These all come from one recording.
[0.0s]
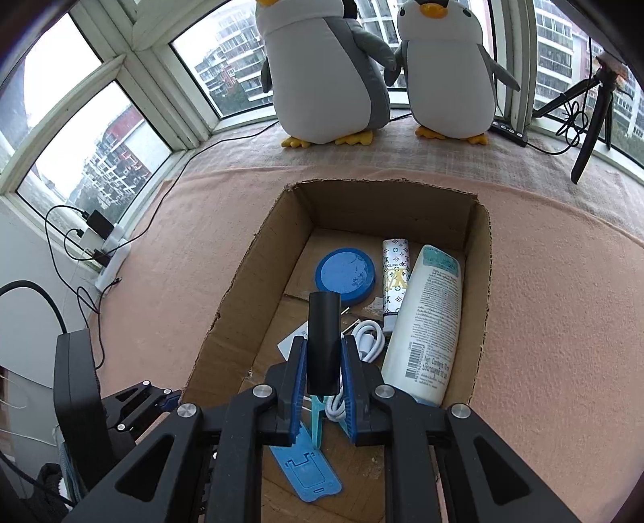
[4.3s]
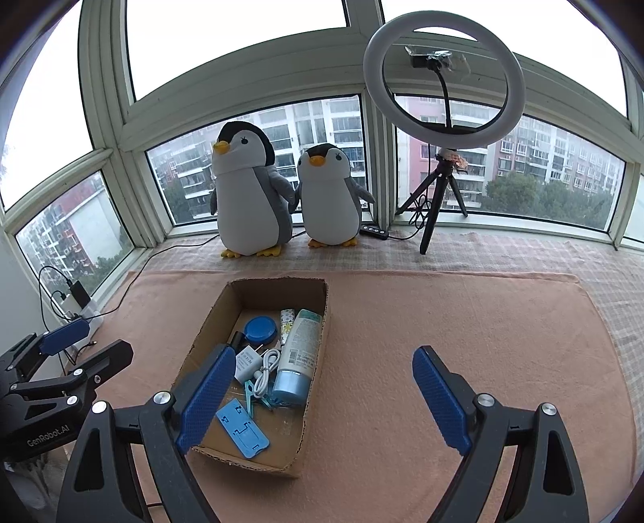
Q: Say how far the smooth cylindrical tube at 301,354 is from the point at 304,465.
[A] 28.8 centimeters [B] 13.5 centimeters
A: B
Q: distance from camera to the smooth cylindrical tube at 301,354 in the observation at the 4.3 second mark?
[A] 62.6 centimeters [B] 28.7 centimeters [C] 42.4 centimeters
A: B
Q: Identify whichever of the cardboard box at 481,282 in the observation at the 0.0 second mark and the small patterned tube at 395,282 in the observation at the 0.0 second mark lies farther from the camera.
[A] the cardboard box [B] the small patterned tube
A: B
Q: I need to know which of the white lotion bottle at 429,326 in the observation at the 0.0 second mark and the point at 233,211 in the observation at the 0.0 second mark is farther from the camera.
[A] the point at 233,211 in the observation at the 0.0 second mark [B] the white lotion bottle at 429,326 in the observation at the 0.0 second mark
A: A
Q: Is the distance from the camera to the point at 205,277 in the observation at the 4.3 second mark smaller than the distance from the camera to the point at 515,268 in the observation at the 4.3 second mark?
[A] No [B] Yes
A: A
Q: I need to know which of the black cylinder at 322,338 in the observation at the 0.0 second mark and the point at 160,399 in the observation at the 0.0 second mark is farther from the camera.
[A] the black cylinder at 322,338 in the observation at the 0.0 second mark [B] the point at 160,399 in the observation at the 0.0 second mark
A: B
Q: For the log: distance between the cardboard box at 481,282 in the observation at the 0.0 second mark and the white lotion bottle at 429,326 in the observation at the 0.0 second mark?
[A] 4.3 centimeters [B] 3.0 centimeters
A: A
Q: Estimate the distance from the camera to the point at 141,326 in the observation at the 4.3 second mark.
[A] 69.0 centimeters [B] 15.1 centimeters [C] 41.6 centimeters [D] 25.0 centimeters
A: C
